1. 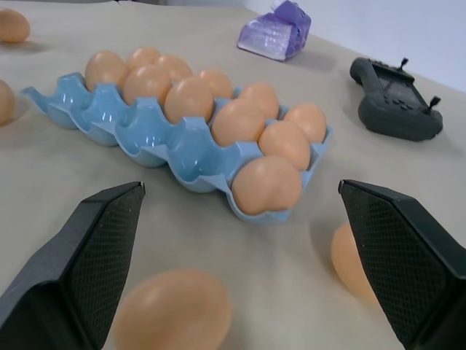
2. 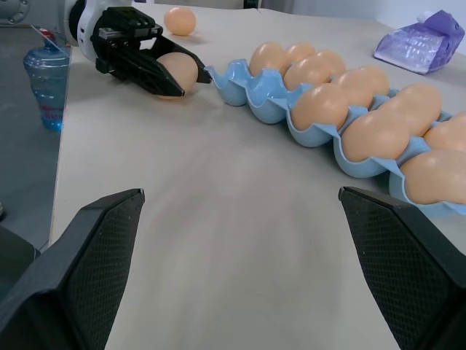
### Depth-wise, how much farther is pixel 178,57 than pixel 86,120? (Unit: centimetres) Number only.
3.8

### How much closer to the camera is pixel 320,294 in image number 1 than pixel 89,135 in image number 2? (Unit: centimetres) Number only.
6.5

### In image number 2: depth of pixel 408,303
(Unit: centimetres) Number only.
6.7

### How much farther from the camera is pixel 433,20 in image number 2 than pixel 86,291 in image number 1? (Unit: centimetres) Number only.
41.8

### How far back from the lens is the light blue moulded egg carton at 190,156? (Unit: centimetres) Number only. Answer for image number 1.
21.7

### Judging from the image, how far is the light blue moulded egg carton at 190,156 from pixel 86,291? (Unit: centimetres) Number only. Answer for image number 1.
16.1

